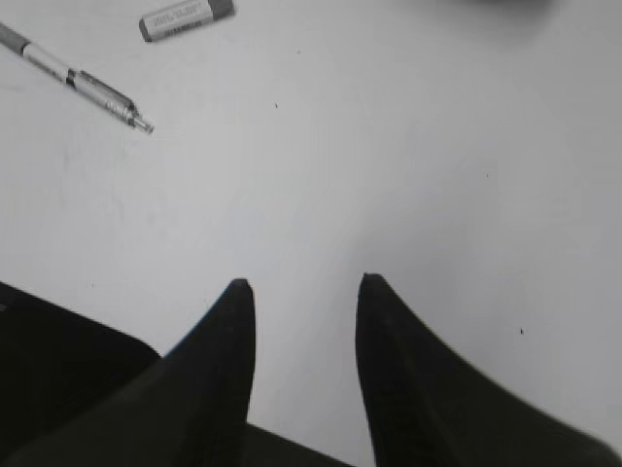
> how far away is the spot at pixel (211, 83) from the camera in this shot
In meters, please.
0.333 meters.
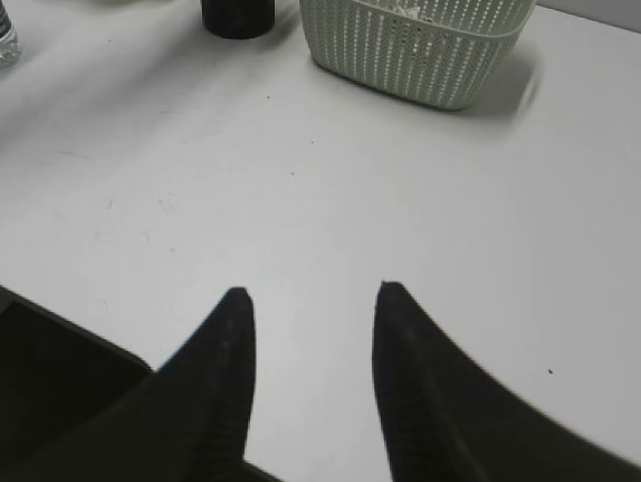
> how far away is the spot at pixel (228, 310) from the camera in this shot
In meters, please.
0.104 meters.
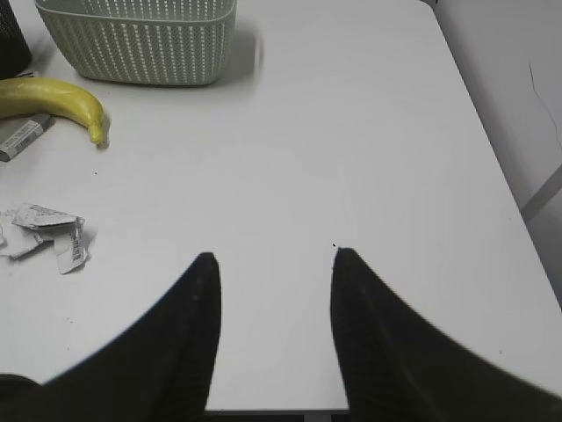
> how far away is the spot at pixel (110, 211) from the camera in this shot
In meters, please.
0.401 meters.
